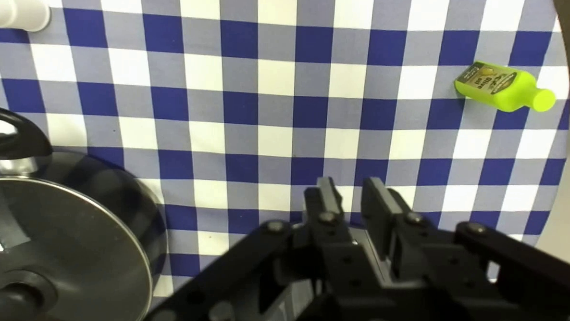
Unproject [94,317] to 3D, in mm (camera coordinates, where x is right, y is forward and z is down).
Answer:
(-245, 452, 203)

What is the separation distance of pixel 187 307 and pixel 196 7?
38.5 cm

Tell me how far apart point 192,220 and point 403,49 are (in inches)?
14.10

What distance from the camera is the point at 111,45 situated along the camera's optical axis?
411 millimetres

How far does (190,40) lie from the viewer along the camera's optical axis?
0.412 m

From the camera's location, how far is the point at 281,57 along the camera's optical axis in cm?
42.2

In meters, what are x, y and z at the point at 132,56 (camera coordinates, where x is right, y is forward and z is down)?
(-0.180, 0.416, -0.123)

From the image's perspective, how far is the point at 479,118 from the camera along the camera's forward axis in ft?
1.497

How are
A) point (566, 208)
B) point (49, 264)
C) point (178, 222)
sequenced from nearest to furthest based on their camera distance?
point (49, 264), point (178, 222), point (566, 208)

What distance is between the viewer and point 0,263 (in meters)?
0.394

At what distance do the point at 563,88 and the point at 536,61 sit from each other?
0.179ft

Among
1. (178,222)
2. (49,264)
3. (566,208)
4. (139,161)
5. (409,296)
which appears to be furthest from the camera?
(566,208)

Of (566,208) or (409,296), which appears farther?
(566,208)

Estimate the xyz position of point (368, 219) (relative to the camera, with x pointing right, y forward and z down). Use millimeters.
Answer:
(40, 170, 28)

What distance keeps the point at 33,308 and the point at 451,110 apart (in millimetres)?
529

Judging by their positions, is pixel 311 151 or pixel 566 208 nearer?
pixel 311 151

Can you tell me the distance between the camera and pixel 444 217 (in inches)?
20.08

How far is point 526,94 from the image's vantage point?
0.339 m

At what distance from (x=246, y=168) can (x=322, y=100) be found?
0.134 m

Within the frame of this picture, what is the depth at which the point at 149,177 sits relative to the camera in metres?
0.475

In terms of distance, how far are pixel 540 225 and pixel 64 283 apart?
646 mm

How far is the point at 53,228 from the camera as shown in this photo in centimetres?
39.2

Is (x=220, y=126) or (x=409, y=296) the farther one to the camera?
(x=220, y=126)
